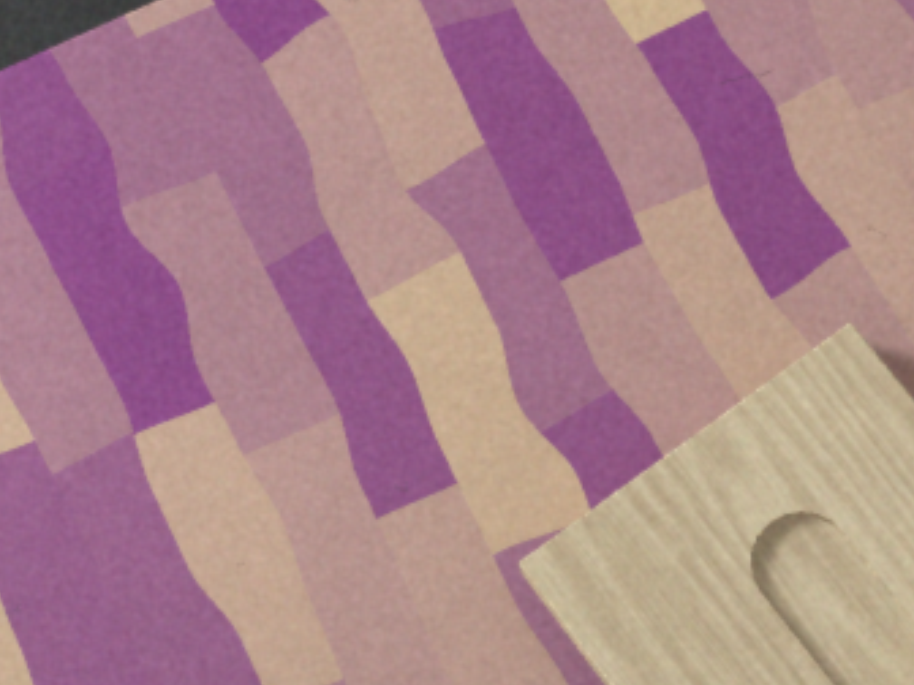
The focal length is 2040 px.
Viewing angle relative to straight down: 20°
